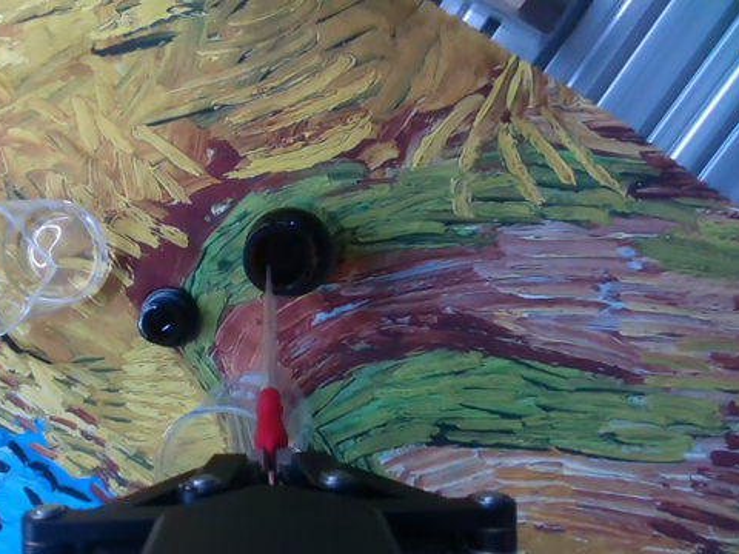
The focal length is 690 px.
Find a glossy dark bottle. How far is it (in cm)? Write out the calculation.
Position in the image: (288, 239)
Opposite edges: (244, 251), (333, 251)
Apparent span = 333 − 244 = 89 px
Actual span ≈ 5.4 cm
Distance from the camera = focal length × actual span / apparent span = 690 × 5.4 / 89 = 41.9 cm
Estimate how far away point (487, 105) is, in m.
0.459
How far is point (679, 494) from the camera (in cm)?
46.9
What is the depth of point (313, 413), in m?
0.504
